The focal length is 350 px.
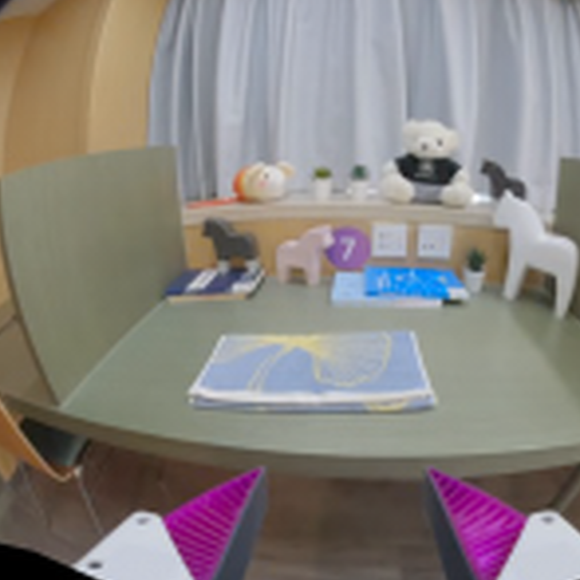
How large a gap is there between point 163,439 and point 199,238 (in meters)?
0.651

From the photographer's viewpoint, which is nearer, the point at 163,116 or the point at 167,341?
the point at 167,341

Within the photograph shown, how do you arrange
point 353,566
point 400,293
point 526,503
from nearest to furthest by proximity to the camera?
point 400,293
point 353,566
point 526,503

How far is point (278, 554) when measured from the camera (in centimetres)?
86.3

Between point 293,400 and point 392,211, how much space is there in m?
0.580

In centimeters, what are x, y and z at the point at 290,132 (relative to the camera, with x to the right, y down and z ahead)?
(-1.7, -58.9, 119.1)

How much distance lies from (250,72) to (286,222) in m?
0.719

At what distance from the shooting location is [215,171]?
130.8 centimetres

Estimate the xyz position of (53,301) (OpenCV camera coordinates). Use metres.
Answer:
(-0.406, 0.002, 0.481)

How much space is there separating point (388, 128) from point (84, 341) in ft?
3.847

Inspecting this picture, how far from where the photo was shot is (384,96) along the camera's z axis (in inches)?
43.74

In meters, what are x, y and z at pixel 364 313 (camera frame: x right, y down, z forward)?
(0.154, 0.048, 0.704)

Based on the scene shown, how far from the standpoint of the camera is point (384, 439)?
14.97 inches

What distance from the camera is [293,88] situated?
1.144 meters

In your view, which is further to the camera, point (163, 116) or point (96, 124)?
point (163, 116)

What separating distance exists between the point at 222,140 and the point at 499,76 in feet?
3.596

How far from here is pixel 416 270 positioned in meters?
0.859

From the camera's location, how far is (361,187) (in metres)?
0.913

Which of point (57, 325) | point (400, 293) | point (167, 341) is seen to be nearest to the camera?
point (57, 325)

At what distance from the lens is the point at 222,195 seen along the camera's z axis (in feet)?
3.980

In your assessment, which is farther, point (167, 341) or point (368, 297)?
point (368, 297)

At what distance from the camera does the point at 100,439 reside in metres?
0.457

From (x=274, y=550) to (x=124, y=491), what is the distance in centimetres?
69.2
